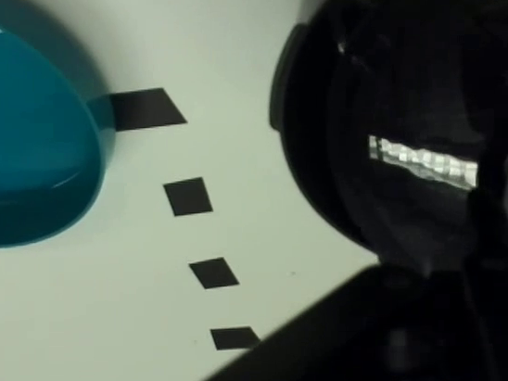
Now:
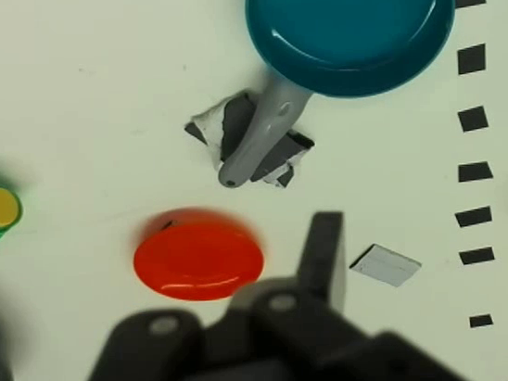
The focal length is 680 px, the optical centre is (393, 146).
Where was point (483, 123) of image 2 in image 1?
[230, 279]
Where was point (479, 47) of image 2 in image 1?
[195, 182]
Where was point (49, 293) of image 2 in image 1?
out of view
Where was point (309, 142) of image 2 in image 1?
out of view
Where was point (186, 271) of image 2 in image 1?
out of view
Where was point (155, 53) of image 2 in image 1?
out of view
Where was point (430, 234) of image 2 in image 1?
out of view
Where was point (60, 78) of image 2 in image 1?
out of view
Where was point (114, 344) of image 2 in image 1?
on the gripper
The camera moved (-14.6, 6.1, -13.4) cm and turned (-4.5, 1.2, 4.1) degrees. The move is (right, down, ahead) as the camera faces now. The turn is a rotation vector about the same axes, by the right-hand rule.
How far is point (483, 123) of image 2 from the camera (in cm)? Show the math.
Match in image 1: (230, 279)
Lens distortion: small
Without the rotation = (230, 279) rotated by (4.5, -1.2, -4.1) degrees = (225, 237)
Disparity in x = 225 − 483 = -258 px
Pixels from centre = 225 − 393 = -168 px
Depth = (focal length × move right − pixels from centre × move ahead) ÷ disparity = (680 × (-14.6) − (-168) × (-13.4)) ÷ (-258) = (-9928 − 2251.2) ÷ (-258) = -12179.2 ÷ (-258) = 47.2 cm
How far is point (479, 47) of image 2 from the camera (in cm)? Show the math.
Match in image 1: (195, 182)
Lens distortion: small
Without the rotation = (195, 182) rotated by (4.5, -1.2, -4.1) degrees = (181, 143)
Disparity in x = 181 − 479 = -298 px
Pixels from centre = 181 − 393 = -212 px
Depth = (focal length × move right − pixels from centre × move ahead) ÷ disparity = (680 × (-14.6) − (-212) × (-13.4)) ÷ (-298) = (-9928 − 2840.8) ÷ (-298) = -12768.8 ÷ (-298) = 42.8 cm
